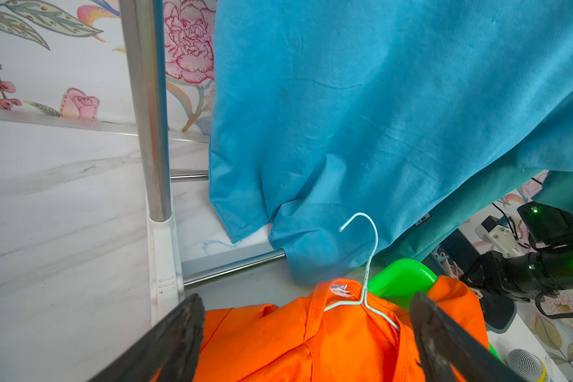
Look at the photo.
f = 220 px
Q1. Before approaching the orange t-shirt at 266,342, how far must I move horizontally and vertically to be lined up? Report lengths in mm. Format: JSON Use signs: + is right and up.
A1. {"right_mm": -33, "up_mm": -98}

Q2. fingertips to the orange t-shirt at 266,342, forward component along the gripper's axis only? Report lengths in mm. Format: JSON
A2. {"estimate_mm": 40}

